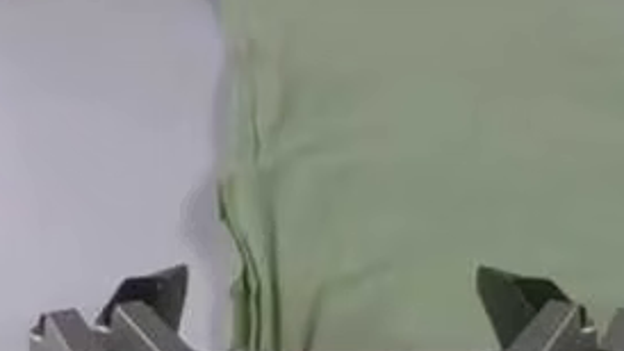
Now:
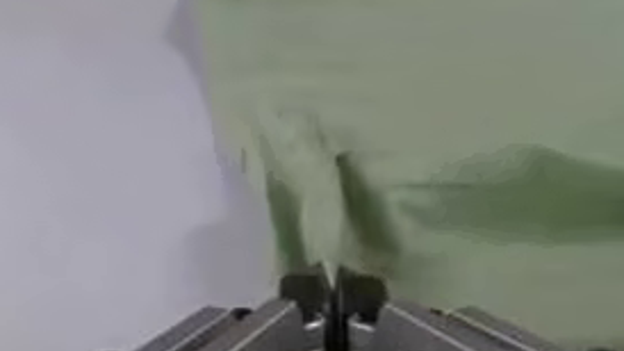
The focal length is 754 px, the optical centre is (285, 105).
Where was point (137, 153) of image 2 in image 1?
[153, 230]
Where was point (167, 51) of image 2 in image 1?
[196, 118]
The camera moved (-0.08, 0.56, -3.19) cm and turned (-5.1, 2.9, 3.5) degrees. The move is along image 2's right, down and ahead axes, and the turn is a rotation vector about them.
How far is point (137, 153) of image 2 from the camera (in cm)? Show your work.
Same point in image 1: (153, 230)
Lens distortion: small
Without the rotation = (153, 230) rotated by (5.1, -2.9, -3.5) degrees = (121, 172)
Parallax in y = 172 - 153 = 19 px
Pixels from centre = 172 - 105 = 67 px
Depth = (focal length * move down - pixels from centre * move ahead) / parallax = (754 * 0.56 - 67 * (-3.19)) / 19 = (422.24 - (-213.73)) / 19 = 635.97 / 19 = 33.5 cm
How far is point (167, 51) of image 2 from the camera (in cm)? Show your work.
Same point in image 1: (196, 118)
Lens distortion: small
Without the rotation = (196, 118) rotated by (5.1, -2.9, -3.5) degrees = (156, 57)
Parallax in x = 156 - 167 = -11 px
Pixels from centre = 156 - 285 = -129 px
Depth = (focal length * move right - pixels from centre * move ahead) / parallax = (754 * (-0.08) - (-129) * (-3.19)) / (-11) = (-60.32 - 411.51) / (-11) = -471.83 / (-11) = 42.9 cm
